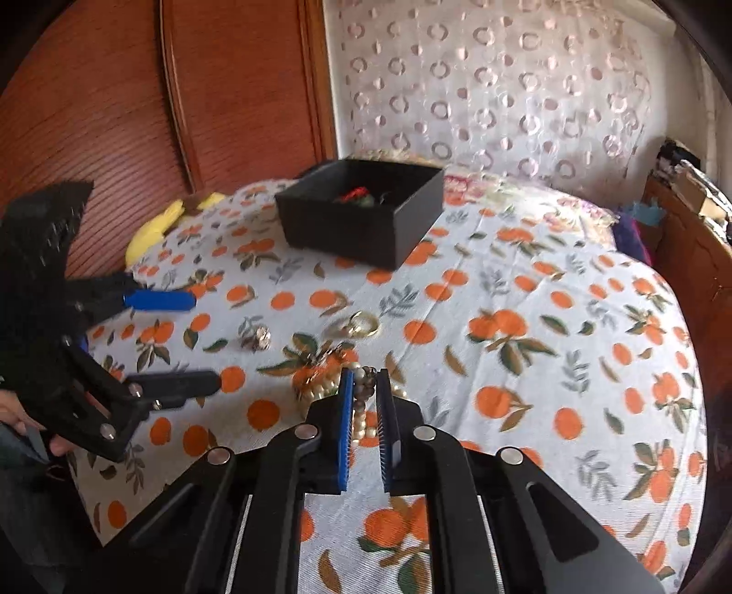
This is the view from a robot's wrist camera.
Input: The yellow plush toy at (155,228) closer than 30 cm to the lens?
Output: No.
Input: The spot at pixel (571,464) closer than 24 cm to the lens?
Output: Yes.
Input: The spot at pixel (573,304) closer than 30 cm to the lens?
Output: Yes.
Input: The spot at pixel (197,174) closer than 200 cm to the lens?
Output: Yes.
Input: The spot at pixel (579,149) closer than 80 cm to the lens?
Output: No.
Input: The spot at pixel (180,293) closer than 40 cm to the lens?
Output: Yes.
